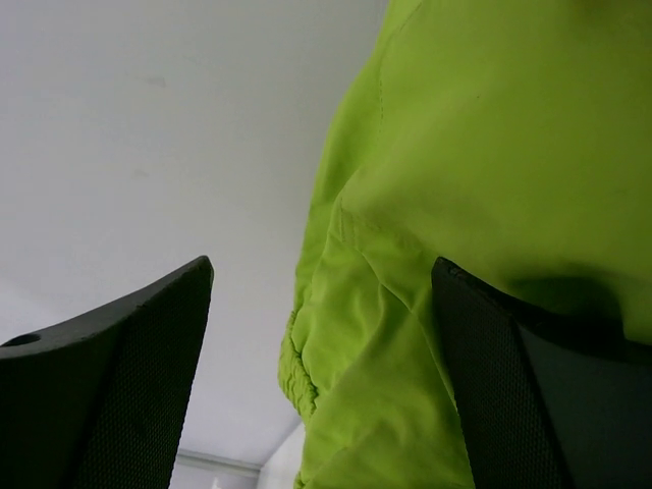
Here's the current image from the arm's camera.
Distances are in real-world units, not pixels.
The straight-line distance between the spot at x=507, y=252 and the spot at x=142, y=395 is 108 mm.
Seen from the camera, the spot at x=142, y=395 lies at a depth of 99 mm.
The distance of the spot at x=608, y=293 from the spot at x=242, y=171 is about 185 mm.
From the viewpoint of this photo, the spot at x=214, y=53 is 185 mm away.
